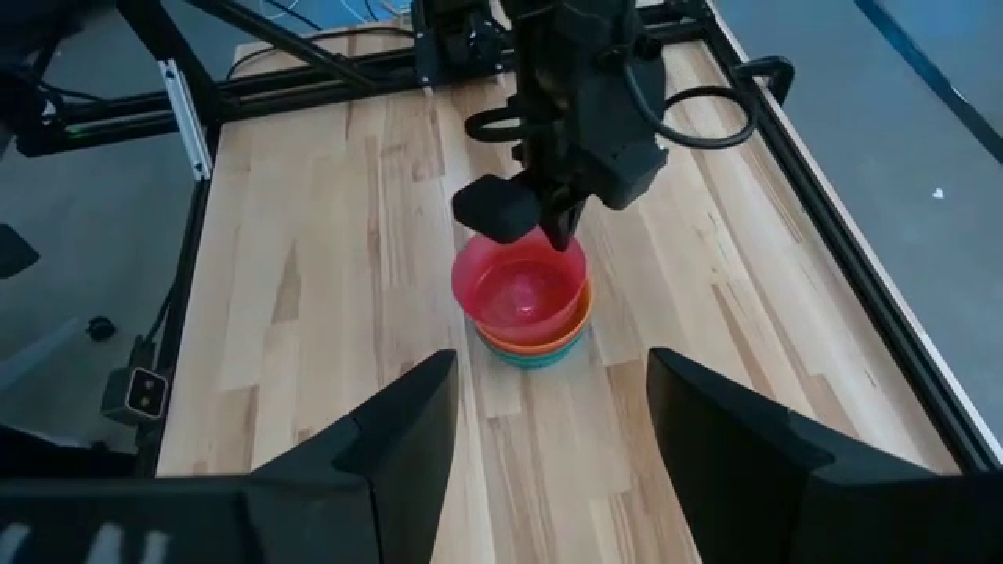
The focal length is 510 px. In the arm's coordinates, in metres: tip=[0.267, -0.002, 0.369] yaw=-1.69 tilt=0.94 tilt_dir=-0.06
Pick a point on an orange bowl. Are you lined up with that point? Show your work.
Orange bowl: pixel (575, 323)
Spot straight below the gripper: (564, 551)
Offset right in the image ≈ 0.022 m
Offset up in the image ≈ 0.186 m
Image right, in the arm's axes = (cos(yaw), sin(yaw)) = (cos(-1.69), sin(-1.69)) = (-0.119, -0.993)
Image up, in the arm's axes = (-sin(yaw), cos(yaw)) = (0.993, -0.119)
Move = offset right × image right + offset up × image up = 0.022 × (-0.119, -0.993) + 0.186 × (0.993, -0.119) = (0.182, -0.044) m
Goal = tip + move = (0.267, -0.002) + (0.182, -0.044) = (0.449, -0.046) m
Distance to move = √(0.182² + (-0.044)²) = 0.187 m
Lined up (within 0.02 m)? 0.187 ≥ 0.02, so no
